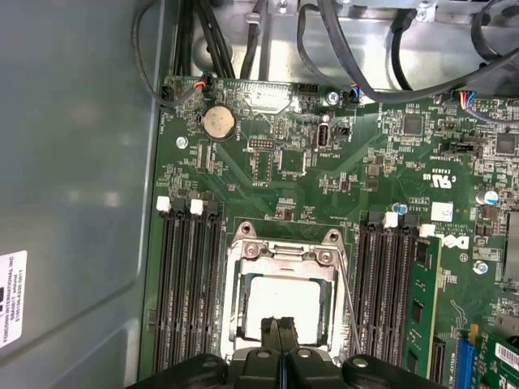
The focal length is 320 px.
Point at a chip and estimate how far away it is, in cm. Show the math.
Position in the image: (413, 121)
Opposite edges: (412, 114), (412, 134)
Size in pixels = 134 - 114 = 20 px
Physical size ≈ 1.3 cm
Distance from the camera = focal length × physical size / size in pixels = 320 × 1.3 / 20 = 20.8 cm
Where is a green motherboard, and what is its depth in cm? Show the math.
Position in the image: (294, 162)
Opposite edges: (151, 228), (507, 237)
Size in pixels = √((507 - 151)² + (237 - 228)²) = 356 px
Physical size ≈ 22.5 cm
Distance from the camera = focal length × physical size / size in pixels = 320 × 22.5 / 356 = 20.2 cm
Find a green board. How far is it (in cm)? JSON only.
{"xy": [268, 176], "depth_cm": 20.7}
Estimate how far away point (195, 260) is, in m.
0.204
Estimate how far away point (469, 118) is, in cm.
20.0
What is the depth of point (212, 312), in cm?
20.5
